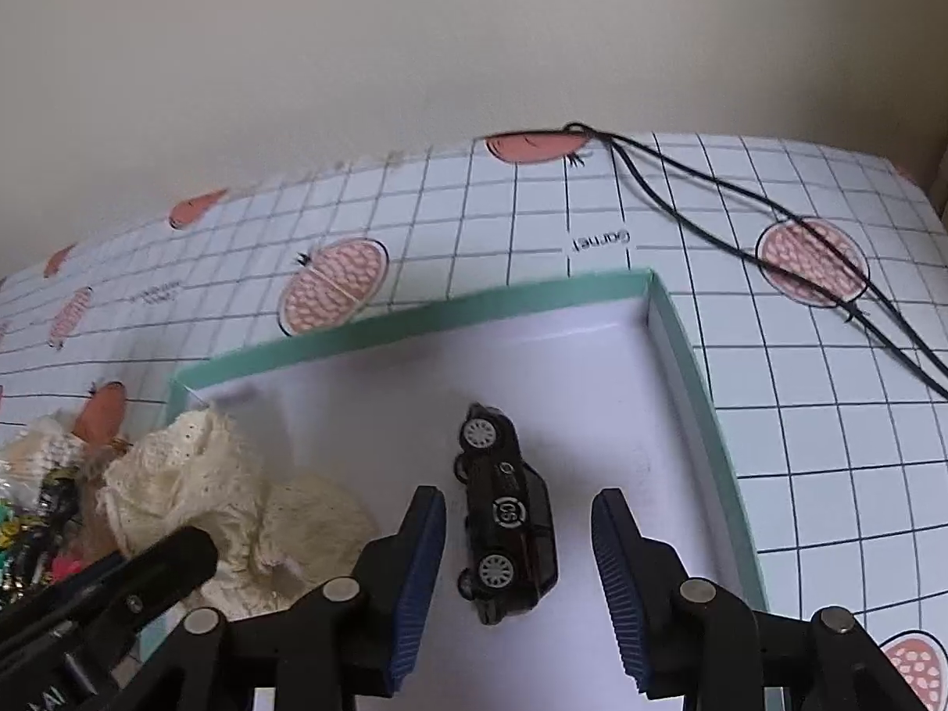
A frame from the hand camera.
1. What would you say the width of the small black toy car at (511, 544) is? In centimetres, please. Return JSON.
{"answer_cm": 2.4}
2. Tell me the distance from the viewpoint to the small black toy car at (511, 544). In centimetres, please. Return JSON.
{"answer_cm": 12.5}
